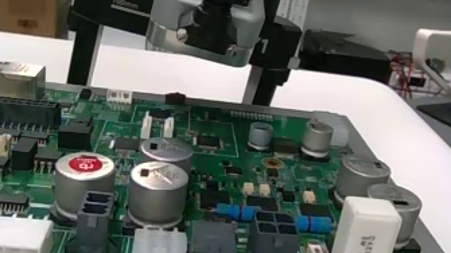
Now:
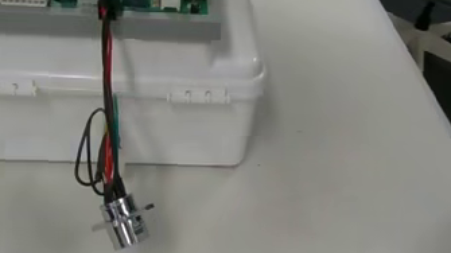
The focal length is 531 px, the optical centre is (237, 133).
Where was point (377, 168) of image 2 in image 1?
out of view
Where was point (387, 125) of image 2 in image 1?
out of view
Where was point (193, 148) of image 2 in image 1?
out of view
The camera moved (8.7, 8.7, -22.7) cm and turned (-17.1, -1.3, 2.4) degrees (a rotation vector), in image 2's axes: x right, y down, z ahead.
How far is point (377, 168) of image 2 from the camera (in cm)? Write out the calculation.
Same point in image 1: out of view, so can't triangulate
Depth by eye ~ 49.9 cm
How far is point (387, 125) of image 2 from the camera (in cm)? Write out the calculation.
Same point in image 1: out of view, so can't triangulate
Depth by eye ~ 55.4 cm
